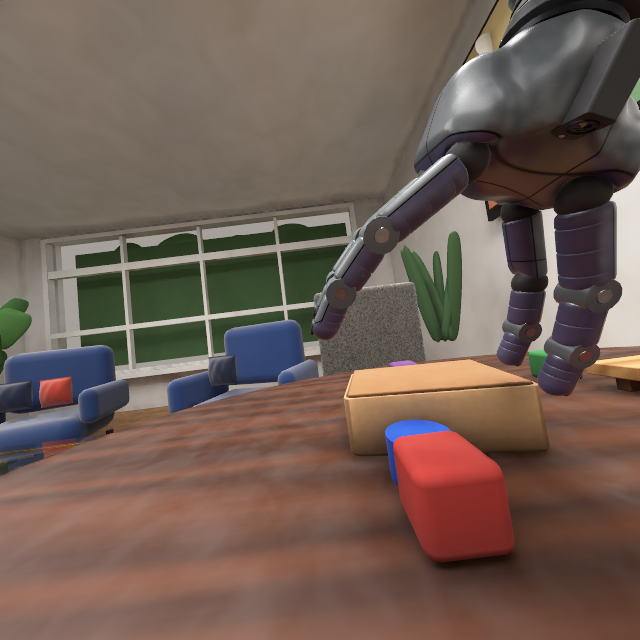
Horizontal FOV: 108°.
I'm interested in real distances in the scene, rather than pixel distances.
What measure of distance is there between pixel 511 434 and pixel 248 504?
23.7cm

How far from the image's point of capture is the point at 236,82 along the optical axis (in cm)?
197.6

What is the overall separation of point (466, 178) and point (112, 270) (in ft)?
16.710

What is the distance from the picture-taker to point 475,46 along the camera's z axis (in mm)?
1423

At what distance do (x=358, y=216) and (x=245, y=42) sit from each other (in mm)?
2595

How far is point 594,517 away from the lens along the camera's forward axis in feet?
0.456

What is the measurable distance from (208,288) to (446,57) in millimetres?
4174

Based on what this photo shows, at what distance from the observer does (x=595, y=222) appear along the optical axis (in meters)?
0.127

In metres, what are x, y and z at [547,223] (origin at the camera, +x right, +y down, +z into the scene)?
(1.303, -0.553, 1.319)

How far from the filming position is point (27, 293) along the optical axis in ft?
12.828

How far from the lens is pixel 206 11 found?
1537 mm

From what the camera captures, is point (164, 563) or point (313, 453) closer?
point (164, 563)

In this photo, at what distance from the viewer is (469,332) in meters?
2.125

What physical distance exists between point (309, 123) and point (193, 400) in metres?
2.977

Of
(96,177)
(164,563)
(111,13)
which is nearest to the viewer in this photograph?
(164,563)

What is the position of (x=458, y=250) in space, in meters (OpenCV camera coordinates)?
(0.844, -0.424, 1.404)

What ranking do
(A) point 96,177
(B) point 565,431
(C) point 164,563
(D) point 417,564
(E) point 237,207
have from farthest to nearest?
(E) point 237,207 → (A) point 96,177 → (B) point 565,431 → (C) point 164,563 → (D) point 417,564

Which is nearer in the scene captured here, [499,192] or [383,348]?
[499,192]

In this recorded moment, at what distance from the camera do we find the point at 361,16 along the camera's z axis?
1657 millimetres

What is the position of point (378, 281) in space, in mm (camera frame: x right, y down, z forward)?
(997, -656, 3926)

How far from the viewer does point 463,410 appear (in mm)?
216

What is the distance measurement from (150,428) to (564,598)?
530 millimetres

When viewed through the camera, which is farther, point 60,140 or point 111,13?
point 60,140
